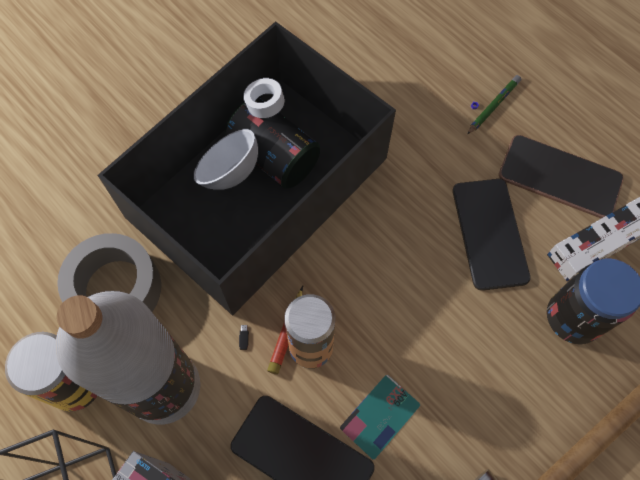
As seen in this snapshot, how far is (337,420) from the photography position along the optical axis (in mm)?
781

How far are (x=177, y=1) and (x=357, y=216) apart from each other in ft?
1.473

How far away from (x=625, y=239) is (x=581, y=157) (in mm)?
138

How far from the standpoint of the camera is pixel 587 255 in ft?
2.702

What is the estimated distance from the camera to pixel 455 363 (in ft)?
2.649

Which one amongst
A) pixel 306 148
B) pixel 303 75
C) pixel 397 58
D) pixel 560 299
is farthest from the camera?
pixel 397 58

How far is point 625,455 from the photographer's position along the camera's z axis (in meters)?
0.767

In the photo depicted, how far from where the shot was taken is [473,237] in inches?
33.92

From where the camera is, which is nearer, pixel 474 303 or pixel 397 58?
pixel 474 303

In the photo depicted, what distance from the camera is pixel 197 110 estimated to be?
83.9 cm

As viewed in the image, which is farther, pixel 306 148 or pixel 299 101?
pixel 299 101

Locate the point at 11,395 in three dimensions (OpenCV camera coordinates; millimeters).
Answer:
(-366, 185, 791)

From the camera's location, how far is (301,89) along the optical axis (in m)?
0.935

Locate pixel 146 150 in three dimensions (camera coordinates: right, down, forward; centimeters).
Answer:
(-21.0, -10.9, 80.7)

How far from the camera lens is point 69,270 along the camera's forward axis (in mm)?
800

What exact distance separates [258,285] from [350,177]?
178 millimetres

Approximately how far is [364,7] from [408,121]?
211 millimetres

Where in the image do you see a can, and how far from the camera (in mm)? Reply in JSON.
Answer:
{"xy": [43, 374], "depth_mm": 679}
